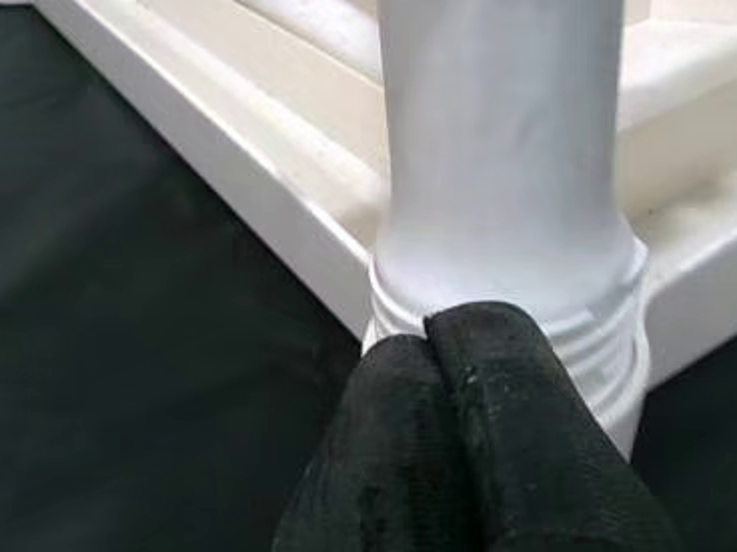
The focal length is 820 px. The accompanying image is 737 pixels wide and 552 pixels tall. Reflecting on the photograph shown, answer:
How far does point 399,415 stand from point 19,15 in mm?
446

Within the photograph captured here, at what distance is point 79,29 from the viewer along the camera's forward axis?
1.159 feet

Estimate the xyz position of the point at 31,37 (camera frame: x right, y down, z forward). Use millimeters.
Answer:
(-173, -122, 414)

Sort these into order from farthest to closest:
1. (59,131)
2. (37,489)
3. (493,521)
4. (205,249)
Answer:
(59,131) > (205,249) > (37,489) > (493,521)

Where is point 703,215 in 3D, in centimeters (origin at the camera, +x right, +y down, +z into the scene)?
(9.1, -1.6, 21.9)

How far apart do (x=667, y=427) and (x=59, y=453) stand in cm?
14.4

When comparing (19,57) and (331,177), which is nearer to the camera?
(331,177)

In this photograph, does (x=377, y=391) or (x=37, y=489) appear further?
(x=37, y=489)

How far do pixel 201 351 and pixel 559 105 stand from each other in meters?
0.140

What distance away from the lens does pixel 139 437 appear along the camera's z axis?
7.82 inches

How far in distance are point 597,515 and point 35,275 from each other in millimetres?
229

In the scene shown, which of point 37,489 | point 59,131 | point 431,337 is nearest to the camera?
point 431,337

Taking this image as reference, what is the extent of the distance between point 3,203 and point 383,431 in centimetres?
25.7

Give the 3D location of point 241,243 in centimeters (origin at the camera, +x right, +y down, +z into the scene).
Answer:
(-4.0, -1.0, 25.4)

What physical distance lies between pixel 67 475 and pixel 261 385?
0.050 m

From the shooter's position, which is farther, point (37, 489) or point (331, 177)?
point (331, 177)

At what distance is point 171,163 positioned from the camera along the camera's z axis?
297 millimetres

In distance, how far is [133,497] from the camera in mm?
185

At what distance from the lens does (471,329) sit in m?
0.087

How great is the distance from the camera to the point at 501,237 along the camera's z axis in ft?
0.369

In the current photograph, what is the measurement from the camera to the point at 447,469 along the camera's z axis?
0.067 m

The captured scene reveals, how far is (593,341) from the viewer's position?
0.120 metres

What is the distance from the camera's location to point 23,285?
0.820ft
